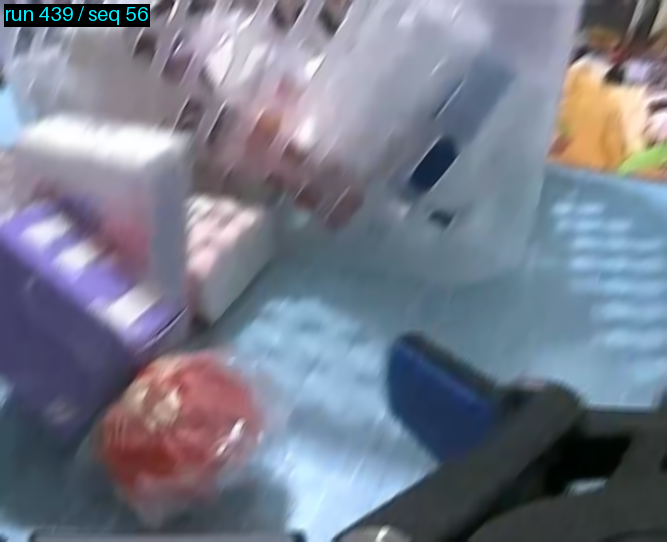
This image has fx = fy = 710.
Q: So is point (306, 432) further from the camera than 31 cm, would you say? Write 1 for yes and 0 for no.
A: 0
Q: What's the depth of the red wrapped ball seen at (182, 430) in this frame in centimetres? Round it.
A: 16
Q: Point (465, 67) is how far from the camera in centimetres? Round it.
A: 22
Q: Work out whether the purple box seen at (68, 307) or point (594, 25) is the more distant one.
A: point (594, 25)
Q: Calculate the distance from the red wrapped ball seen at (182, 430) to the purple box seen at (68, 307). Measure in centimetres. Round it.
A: 4
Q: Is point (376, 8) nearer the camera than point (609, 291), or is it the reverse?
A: point (376, 8)
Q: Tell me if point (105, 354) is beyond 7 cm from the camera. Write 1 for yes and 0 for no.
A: 1
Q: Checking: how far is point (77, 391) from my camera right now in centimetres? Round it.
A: 17
